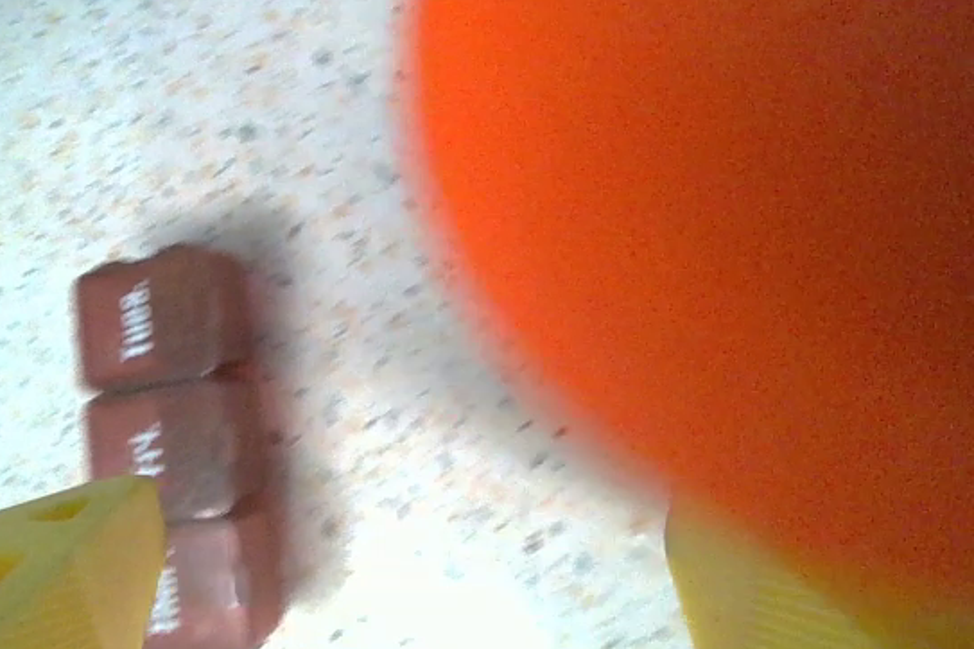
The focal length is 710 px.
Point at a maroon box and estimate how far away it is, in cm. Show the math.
Location: (167, 318)
Opposite edges: (78, 330), (248, 300)
Size in the image = sqrt((248 - 78)**2 + (330 - 300)**2) = 173 px
True size ~ 4.0 cm
Depth = focal length * true size / size in the image = 710 * 4.0 / 173 = 16.4 cm
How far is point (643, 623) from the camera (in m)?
0.129
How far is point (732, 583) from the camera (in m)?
0.076
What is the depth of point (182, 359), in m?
0.148
